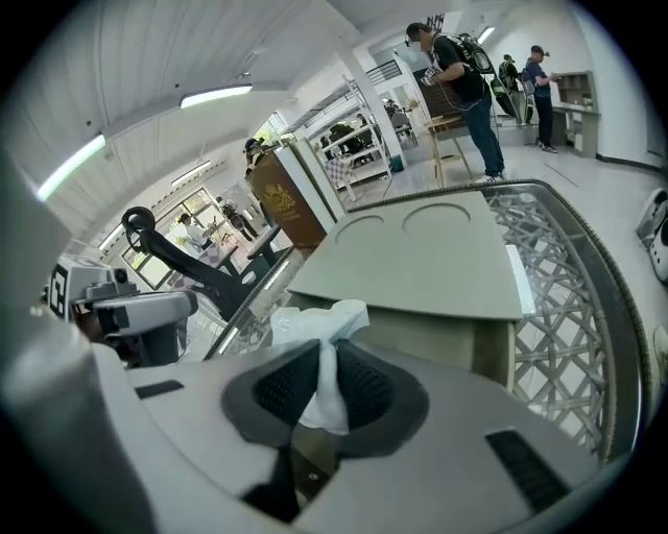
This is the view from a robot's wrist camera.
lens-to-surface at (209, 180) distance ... 396.4 centimeters
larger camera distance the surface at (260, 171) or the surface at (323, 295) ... the surface at (260, 171)
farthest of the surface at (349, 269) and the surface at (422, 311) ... the surface at (349, 269)
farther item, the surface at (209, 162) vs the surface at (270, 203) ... the surface at (209, 162)
